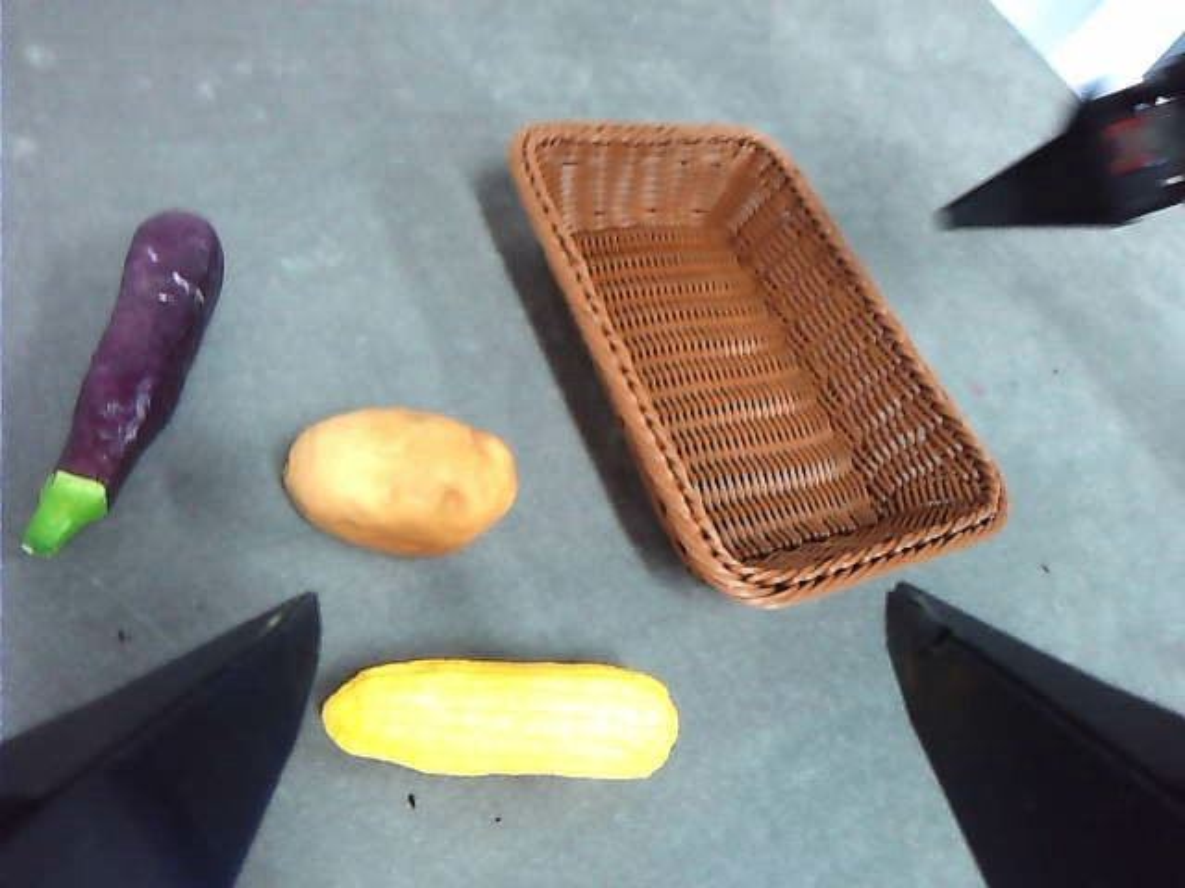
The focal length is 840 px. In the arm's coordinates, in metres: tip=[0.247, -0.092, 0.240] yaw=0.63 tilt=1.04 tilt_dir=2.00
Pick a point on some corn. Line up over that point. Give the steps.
Corn: at (437, 716)
Going straight down, the gripper lands at: (408, 885)
Error right in the image ≈ -0.002 m
Error up in the image ≈ 0.048 m
Image right, in the arm's axes = (cos(yaw), sin(yaw)) = (cos(0.63), sin(0.63)) = (0.808, 0.589)
Image up, in the arm's axes = (-sin(yaw), cos(yaw)) = (-0.589, 0.808)
Move = error right × image right + error up × image up = -0.002 × (0.808, 0.589) + 0.048 × (-0.589, 0.808) = (-0.030, 0.038) m
Target = tip + move = (0.247, -0.092) + (-0.030, 0.038) = (0.217, -0.054) m
Distance to move = √((-0.030)² + 0.038²) = 0.048 m
Lined up before moving (within 0.02 m)? 0.048 ≥ 0.02, so no
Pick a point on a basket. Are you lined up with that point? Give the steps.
Basket: at (808, 461)
Going straight down, the gripper lands at: (408, 885)
Error right in the image ≈ 0.191 m
Error up in the image ≈ 0.221 m
Image right, in the arm's axes = (cos(yaw), sin(yaw)) = (cos(0.63), sin(0.63)) = (0.808, 0.589)
Image up, in the arm's axes = (-sin(yaw), cos(yaw)) = (-0.589, 0.808)
Move = error right × image right + error up × image up = 0.191 × (0.808, 0.589) + 0.221 × (-0.589, 0.808) = (0.024, 0.291) m
Target = tip + move = (0.247, -0.092) + (0.024, 0.291) = (0.271, 0.199) m
Distance to move = √(0.024² + 0.291²) = 0.292 m
Lined up (within 0.02 m)? 0.292 ≥ 0.02, so no
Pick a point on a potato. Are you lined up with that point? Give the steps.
Potato: at (404, 481)
Going straight down, the gripper lands at: (408, 885)
Error right in the image ≈ -0.029 m
Error up in the image ≈ 0.130 m
Image right, in the arm's axes = (cos(yaw), sin(yaw)) = (cos(0.63), sin(0.63)) = (0.808, 0.589)
Image up, in the arm's axes = (-sin(yaw), cos(yaw)) = (-0.589, 0.808)
Move = error right × image right + error up × image up = -0.029 × (0.808, 0.589) + 0.130 × (-0.589, 0.808) = (-0.100, 0.088) m
Target = tip + move = (0.247, -0.092) + (-0.100, 0.088) = (0.147, -0.004) m
Distance to move = √((-0.100)² + 0.088²) = 0.133 m
Lined up (within 0.02 m)? 0.133 ≥ 0.02, so no
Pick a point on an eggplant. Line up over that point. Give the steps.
Eggplant: at (141, 359)
Going straight down, the gripper lands at: (408, 885)
Error right in the image ≈ -0.138 m
Error up in the image ≈ 0.177 m
Image right, in the arm's axes = (cos(yaw), sin(yaw)) = (cos(0.63), sin(0.63)) = (0.808, 0.589)
Image up, in the arm's axes = (-sin(yaw), cos(yaw)) = (-0.589, 0.808)
Move = error right × image right + error up × image up = -0.138 × (0.808, 0.589) + 0.177 × (-0.589, 0.808) = (-0.216, 0.062) m
Target = tip + move = (0.247, -0.092) + (-0.216, 0.062) = (0.031, -0.030) m
Distance to move = √((-0.216)² + 0.062²) = 0.225 m
Lined up before moving (within 0.02 m)? 0.225 ≥ 0.02, so no
